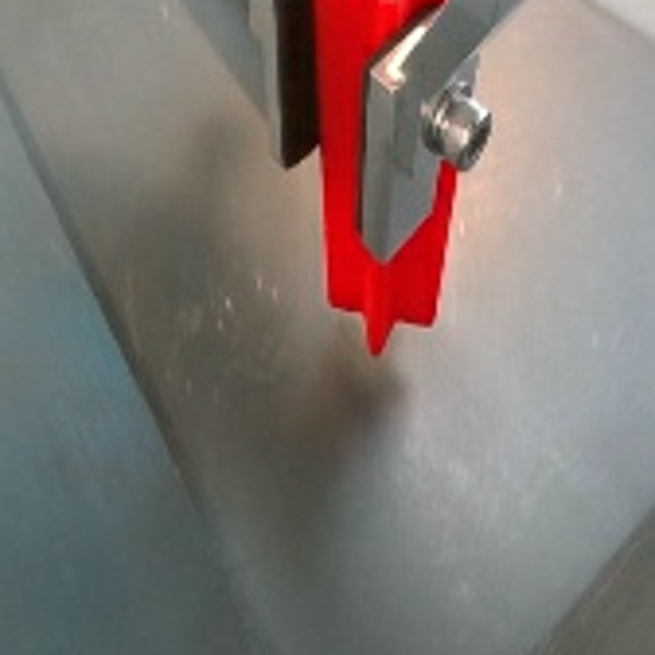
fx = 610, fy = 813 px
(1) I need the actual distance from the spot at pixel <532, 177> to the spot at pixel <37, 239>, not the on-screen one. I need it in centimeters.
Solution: 19.6 centimetres.
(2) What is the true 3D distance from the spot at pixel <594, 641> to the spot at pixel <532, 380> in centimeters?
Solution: 7.0 centimetres.
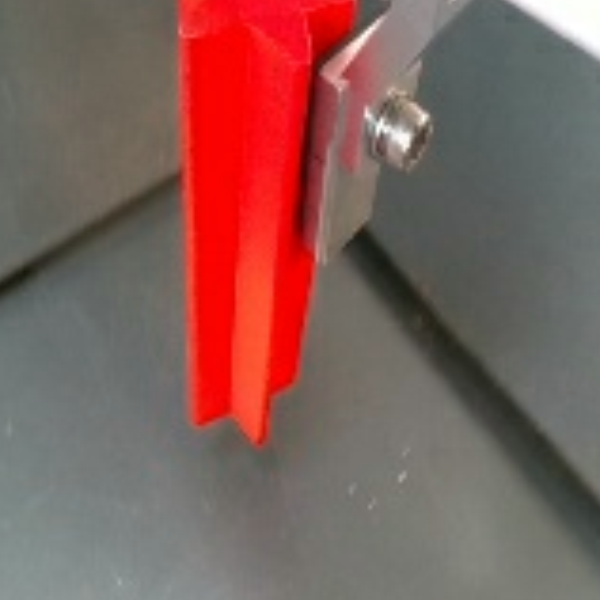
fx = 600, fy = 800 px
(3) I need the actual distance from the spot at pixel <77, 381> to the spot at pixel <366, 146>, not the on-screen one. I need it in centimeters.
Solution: 13.8 centimetres.
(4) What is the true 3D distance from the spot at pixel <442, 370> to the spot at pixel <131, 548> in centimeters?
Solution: 12.1 centimetres.
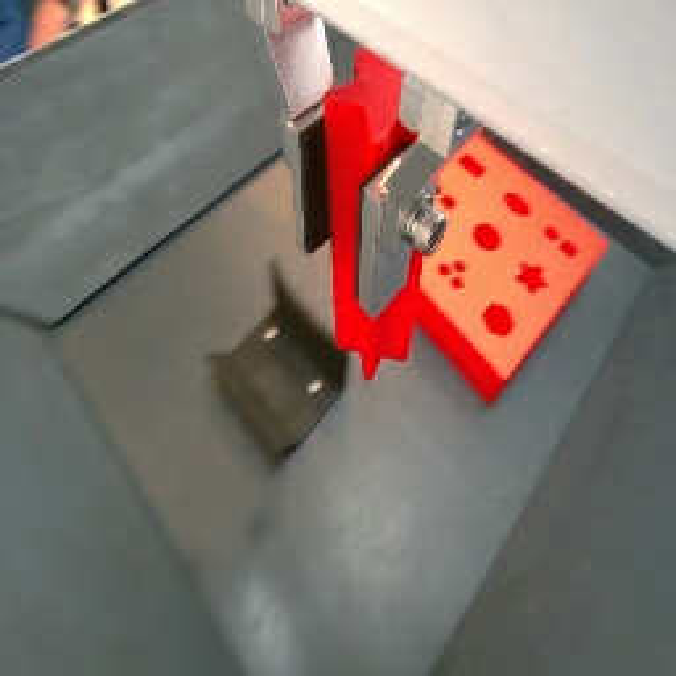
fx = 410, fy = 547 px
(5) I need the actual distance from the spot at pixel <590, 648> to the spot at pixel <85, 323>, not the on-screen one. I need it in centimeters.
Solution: 57.6 centimetres.
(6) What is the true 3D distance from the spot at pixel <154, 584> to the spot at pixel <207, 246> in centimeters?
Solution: 33.0 centimetres.
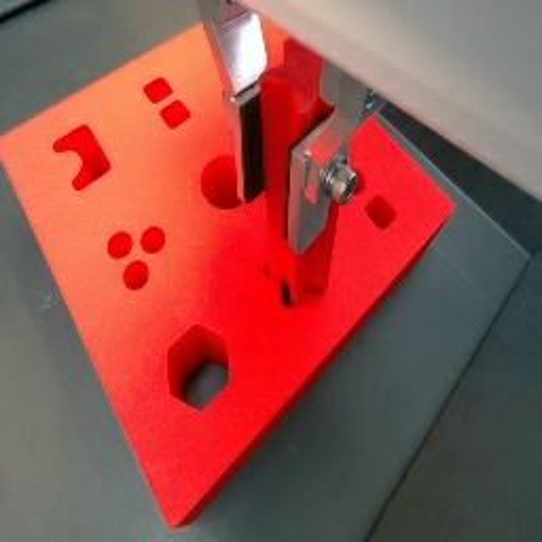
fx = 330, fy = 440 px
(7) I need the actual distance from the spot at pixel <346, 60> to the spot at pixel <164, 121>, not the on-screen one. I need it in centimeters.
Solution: 19.7 centimetres.
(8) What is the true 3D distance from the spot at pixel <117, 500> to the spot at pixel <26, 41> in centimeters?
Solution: 35.5 centimetres.
